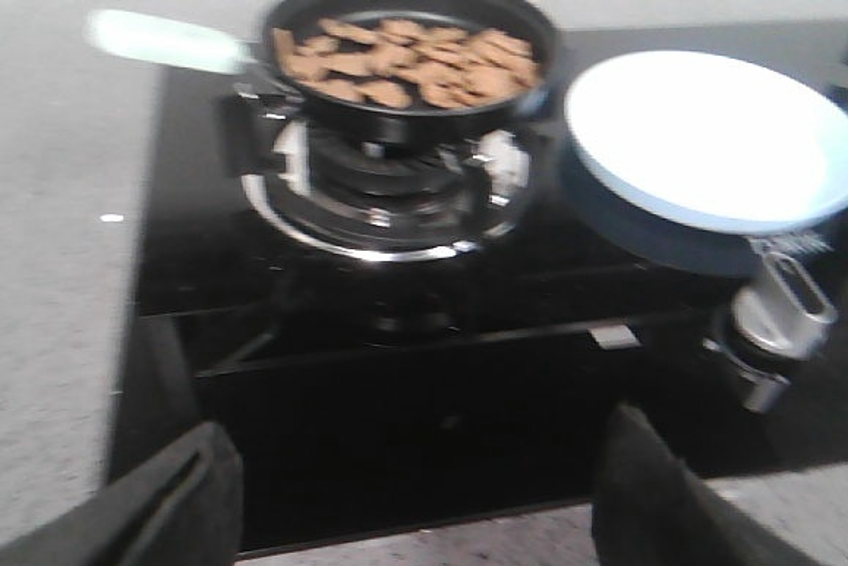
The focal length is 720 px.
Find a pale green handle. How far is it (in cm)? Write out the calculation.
Location: (132, 35)
Edges: (88, 28), (250, 55)
Apparent span = √((250 - 88)² + (55 - 28)²) = 164 px
Actual span ≈ 7.1 cm
Distance from the camera = focal length × actual span / apparent span = 720 × 7.1 / 164 = 31.2 cm
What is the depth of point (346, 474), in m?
0.303
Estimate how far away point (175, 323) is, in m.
0.356
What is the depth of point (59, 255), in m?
0.387
